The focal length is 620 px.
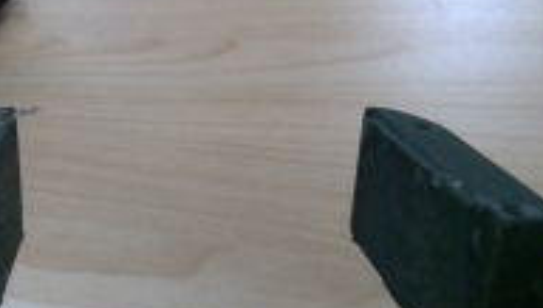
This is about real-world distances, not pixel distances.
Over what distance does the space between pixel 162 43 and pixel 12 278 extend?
11.8 centimetres

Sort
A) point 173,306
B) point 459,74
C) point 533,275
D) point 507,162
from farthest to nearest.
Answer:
point 459,74 > point 507,162 > point 173,306 > point 533,275

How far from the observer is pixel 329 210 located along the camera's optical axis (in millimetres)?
201

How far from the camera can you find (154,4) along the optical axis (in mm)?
278

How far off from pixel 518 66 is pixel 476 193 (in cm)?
16.8

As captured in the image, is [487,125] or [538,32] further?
[538,32]

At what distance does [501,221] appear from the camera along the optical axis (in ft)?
0.25

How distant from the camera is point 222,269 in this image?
0.19m

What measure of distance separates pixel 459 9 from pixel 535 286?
0.638 ft

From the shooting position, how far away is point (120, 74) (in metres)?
0.25

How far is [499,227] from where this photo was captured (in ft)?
0.25

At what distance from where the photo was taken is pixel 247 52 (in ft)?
0.82

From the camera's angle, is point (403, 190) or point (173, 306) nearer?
point (403, 190)

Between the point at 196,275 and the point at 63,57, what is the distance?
12.6cm

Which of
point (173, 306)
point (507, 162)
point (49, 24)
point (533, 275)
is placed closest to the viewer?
point (533, 275)

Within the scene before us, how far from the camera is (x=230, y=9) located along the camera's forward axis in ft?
0.89

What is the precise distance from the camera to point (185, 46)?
257 mm

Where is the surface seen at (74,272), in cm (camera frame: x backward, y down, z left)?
(-19.1, 3.8, 6.3)

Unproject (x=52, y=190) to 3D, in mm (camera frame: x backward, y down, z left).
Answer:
(-213, 14, 79)

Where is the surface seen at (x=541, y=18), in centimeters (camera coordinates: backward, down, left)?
(-24.9, -5.1, -9.7)

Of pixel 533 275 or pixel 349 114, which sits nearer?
pixel 533 275

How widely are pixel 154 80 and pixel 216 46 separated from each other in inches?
1.19

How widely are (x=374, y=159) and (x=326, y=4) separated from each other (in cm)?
17.5
